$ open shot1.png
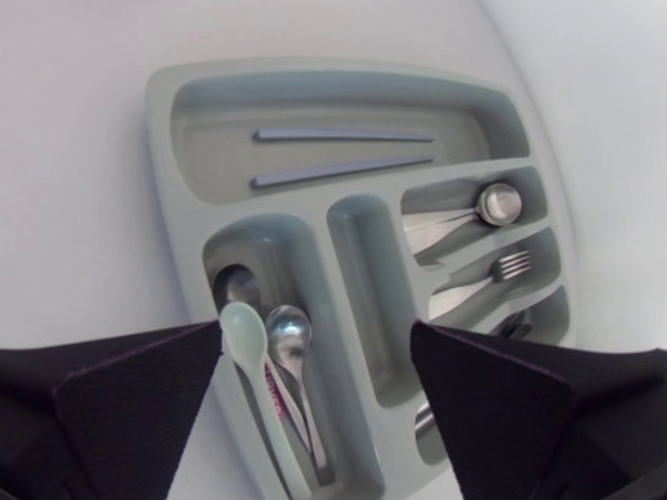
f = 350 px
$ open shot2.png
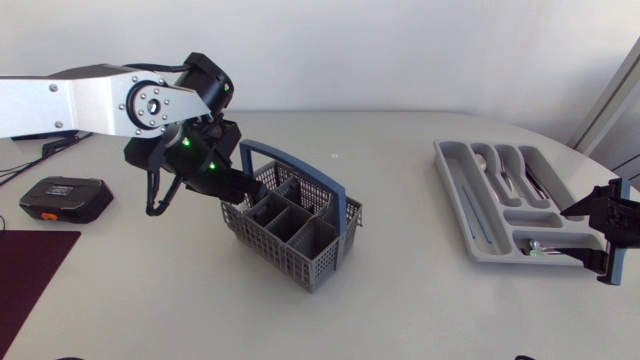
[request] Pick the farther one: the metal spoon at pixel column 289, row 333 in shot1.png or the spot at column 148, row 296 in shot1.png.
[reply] The metal spoon at pixel column 289, row 333 in shot1.png
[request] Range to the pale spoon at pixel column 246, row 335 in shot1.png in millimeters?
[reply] 177 millimeters
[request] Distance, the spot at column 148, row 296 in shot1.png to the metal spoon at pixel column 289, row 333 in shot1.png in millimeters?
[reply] 79 millimeters
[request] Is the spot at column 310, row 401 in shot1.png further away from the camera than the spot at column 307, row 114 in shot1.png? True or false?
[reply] False
